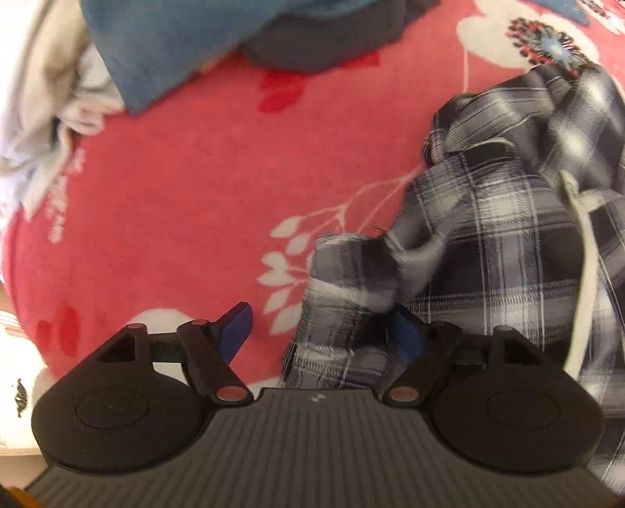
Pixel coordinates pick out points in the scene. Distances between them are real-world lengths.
The direct distance between the spot at column 229, row 178 and the spot at column 159, row 190 works out to 6.4cm.
Seen from the camera, of the spot at column 229, row 178 and the spot at column 245, row 299 the further one is the spot at column 229, row 178.
The direct distance between the spot at column 243, row 320 and the spot at column 244, row 215 works out to 8.4cm.
The spot at column 244, row 215 has a depth from the camera of 18.1cm.
Along the camera's viewing axis, the spot at column 113, row 147 is 24.1cm out.
The distance between the lens and the spot at column 159, row 190 is 20.4cm.
The distance from the camera to the spot at column 243, row 320 is 11.5cm.
The camera depth at the spot at column 122, row 31 is 17.9cm.
